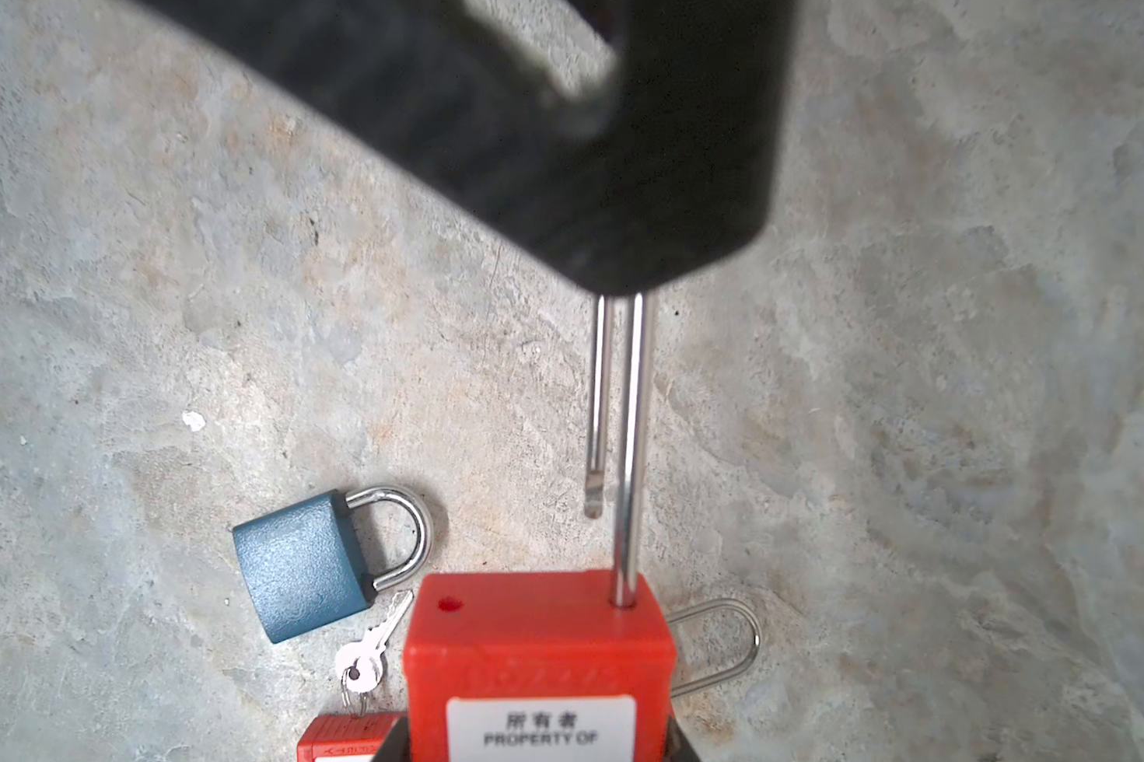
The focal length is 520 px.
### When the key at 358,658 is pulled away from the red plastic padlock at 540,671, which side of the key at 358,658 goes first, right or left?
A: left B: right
A

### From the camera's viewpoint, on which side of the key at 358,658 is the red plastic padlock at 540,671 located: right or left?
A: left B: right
B

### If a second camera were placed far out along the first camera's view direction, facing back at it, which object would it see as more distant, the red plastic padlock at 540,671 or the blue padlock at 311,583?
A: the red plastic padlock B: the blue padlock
A

